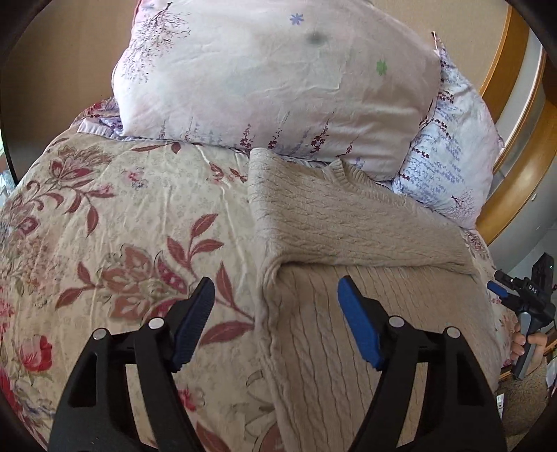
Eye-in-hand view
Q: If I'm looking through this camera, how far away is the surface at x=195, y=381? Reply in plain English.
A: In camera coordinates, the surface at x=195, y=381 has a depth of 10.6 cm.
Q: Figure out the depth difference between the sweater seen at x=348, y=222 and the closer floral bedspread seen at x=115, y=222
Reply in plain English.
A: The additional distance from the camera to the sweater seen at x=348, y=222, beyond the floral bedspread seen at x=115, y=222, is 7.3 cm.
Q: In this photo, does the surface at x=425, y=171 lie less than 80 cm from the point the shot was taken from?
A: Yes.
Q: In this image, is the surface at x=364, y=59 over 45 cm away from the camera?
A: No.
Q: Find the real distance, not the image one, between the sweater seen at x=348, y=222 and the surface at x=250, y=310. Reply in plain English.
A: The vector from the sweater seen at x=348, y=222 to the surface at x=250, y=310 has a length of 14.5 cm.
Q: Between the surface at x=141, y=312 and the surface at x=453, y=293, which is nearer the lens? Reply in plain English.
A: Looking at the surface at x=453, y=293 and the surface at x=141, y=312, what sits nearer the lens is the surface at x=141, y=312.
